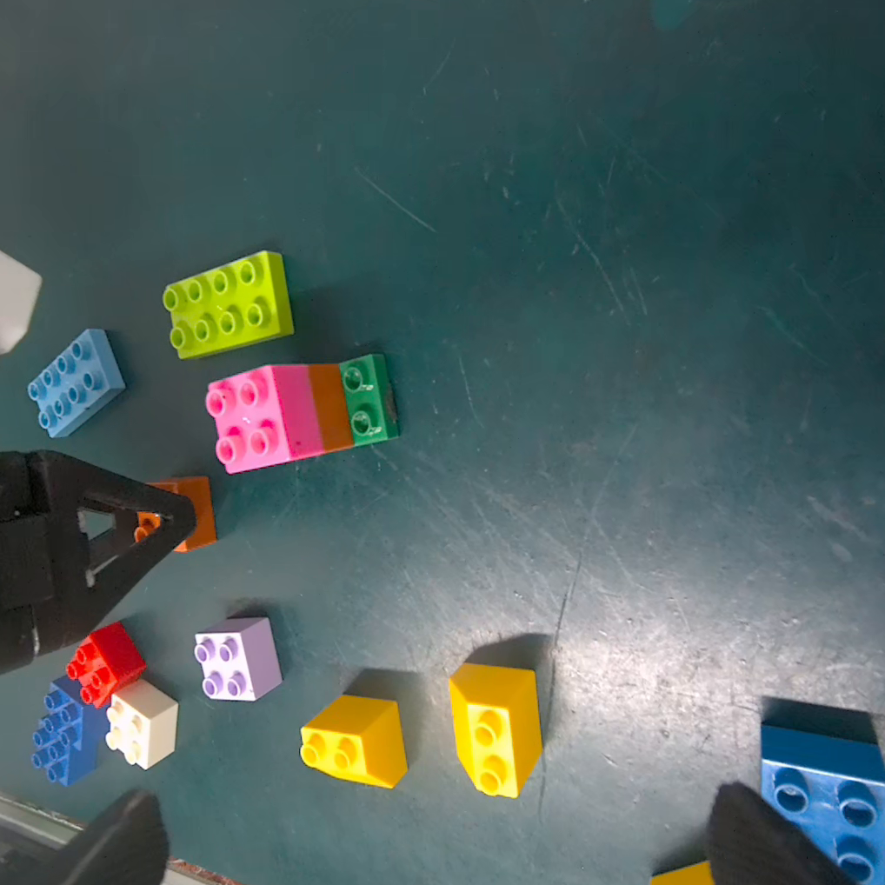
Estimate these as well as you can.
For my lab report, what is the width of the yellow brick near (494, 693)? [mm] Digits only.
31

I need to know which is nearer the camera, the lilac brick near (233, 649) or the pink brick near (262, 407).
pink brick

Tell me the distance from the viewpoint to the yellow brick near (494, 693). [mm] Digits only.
213

